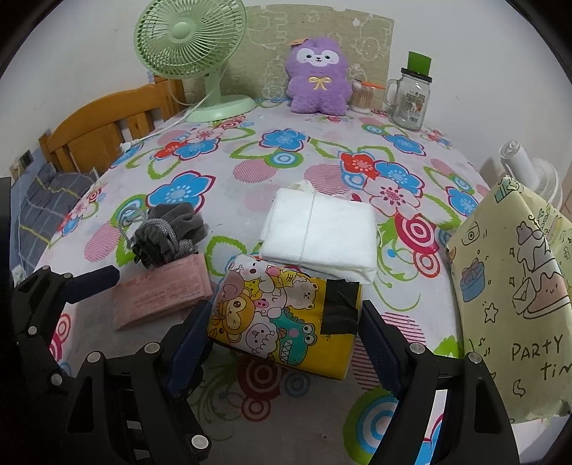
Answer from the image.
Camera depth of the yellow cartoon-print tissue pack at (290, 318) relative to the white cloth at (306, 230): closer.
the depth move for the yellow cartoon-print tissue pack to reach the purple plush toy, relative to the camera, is farther
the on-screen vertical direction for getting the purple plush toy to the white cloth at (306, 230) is down
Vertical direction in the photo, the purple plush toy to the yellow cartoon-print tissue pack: down.
